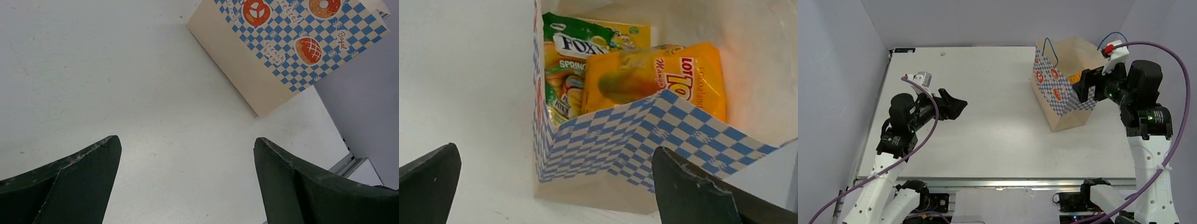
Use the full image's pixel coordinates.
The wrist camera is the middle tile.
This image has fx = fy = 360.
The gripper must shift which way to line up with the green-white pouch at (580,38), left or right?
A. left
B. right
B. right
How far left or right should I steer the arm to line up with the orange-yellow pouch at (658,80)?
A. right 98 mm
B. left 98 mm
A. right 98 mm
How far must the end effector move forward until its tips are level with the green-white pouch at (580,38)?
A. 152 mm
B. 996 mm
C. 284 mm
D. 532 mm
C. 284 mm
